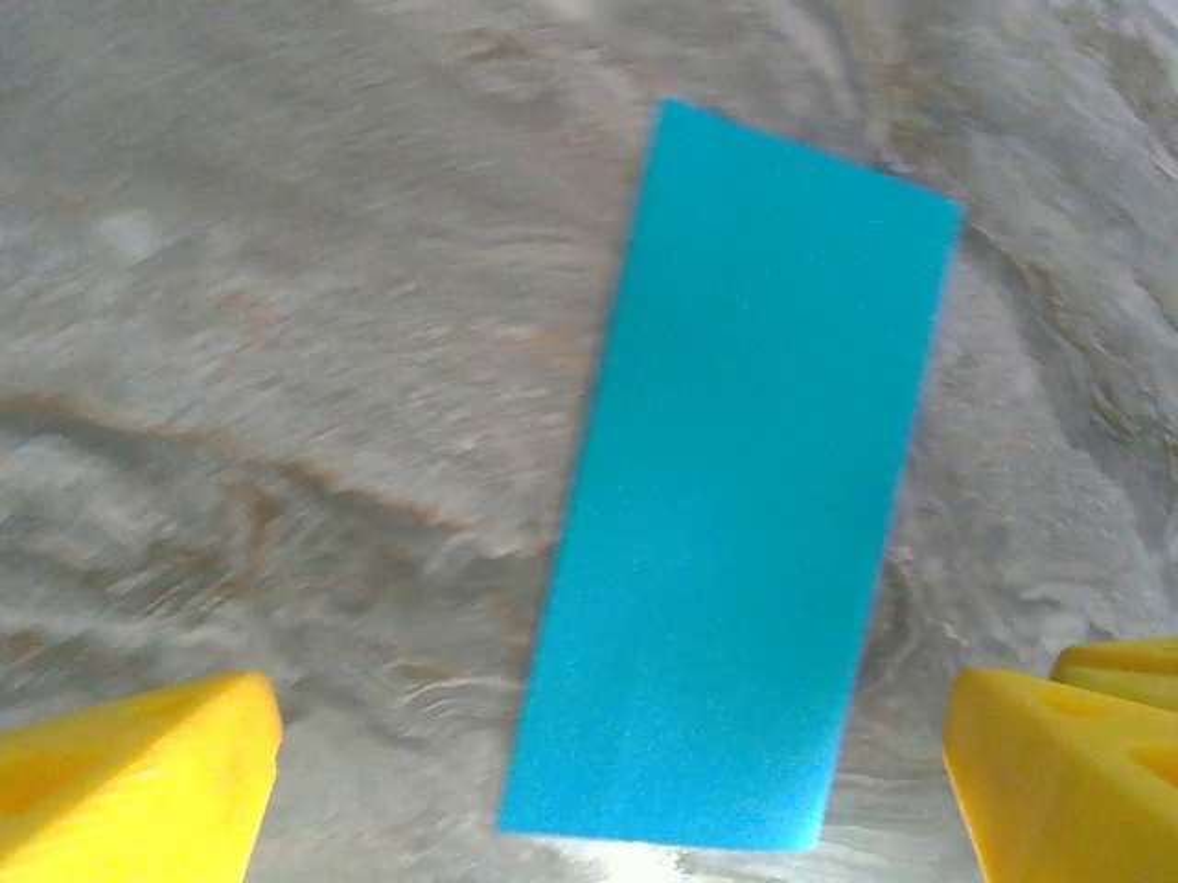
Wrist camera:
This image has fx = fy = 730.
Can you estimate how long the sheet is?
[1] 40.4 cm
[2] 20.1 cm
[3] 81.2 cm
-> 2
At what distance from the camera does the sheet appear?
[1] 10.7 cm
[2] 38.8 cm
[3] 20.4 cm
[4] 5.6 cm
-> 3
